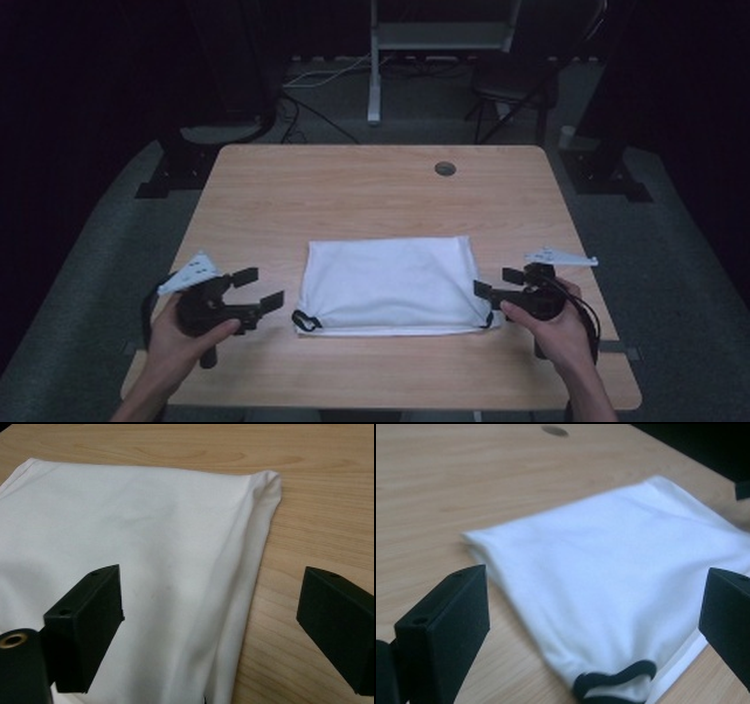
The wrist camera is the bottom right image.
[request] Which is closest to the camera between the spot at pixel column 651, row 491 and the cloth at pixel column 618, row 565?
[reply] The cloth at pixel column 618, row 565
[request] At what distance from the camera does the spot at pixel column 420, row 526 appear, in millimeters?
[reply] Roughly 256 millimeters
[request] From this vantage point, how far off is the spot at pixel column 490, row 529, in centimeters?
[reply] Roughly 25.6 centimeters
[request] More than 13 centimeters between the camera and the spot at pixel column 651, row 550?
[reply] Yes
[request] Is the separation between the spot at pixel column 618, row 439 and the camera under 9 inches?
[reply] No
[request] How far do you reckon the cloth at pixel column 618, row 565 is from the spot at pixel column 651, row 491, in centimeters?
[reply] Roughly 19.3 centimeters
